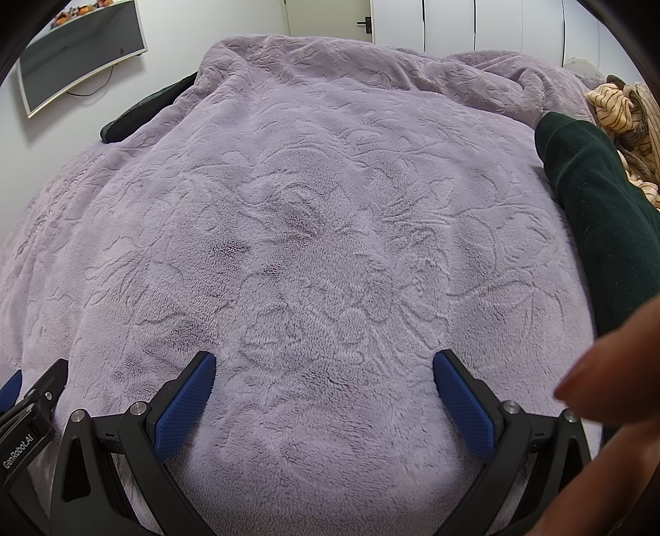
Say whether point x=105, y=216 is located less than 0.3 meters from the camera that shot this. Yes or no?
yes
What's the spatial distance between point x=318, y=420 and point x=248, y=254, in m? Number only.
0.076
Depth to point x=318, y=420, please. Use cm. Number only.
8.5
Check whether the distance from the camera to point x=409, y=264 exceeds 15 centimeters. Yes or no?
no
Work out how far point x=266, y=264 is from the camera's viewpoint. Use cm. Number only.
11.0
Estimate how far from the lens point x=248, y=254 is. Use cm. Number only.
11.2
